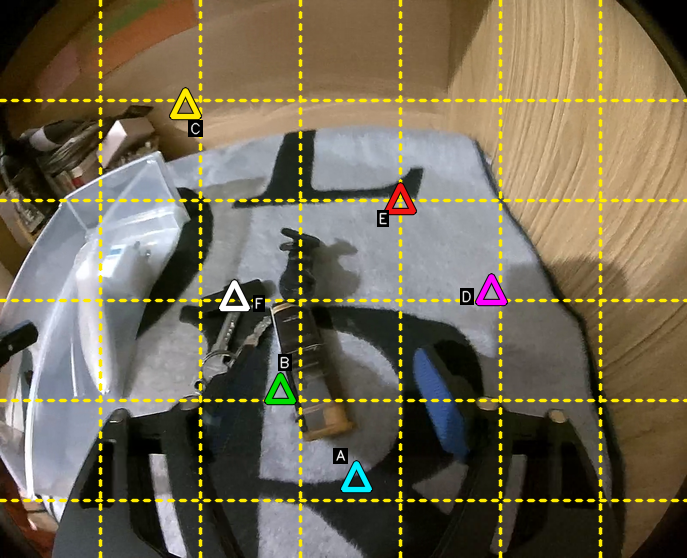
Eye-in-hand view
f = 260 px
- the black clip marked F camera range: 158 mm.
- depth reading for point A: 96 mm.
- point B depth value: 125 mm.
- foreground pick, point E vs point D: Point D.
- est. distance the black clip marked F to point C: 323 mm.
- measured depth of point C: 265 mm.
